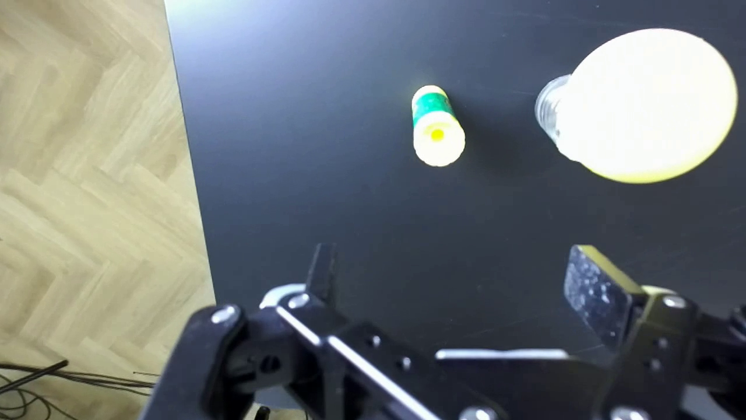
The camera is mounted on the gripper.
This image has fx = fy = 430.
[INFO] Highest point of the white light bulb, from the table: 17 centimeters
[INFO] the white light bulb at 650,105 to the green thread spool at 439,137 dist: 11 centimeters
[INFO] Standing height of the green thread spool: 12 centimeters
